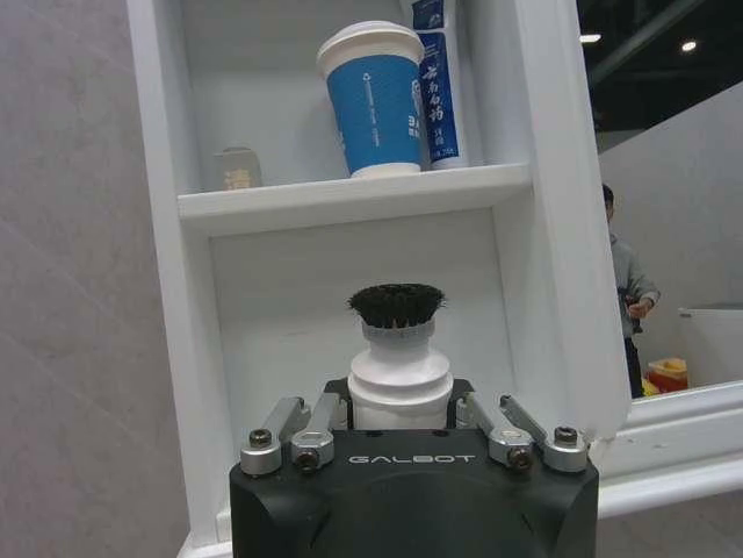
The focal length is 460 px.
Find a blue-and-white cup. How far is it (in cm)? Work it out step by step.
Pixel: (367, 63)
Edges: (331, 98), (419, 98)
Size in pixels = 419 - 331 = 88 px
Physical size ≈ 6.9 cm
Distance from the camera = focal length · physical size / size in pixels = 460 · 6.9 / 88 = 36.1 cm
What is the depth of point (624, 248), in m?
0.345
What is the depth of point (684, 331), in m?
0.355
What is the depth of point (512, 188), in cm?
35.1
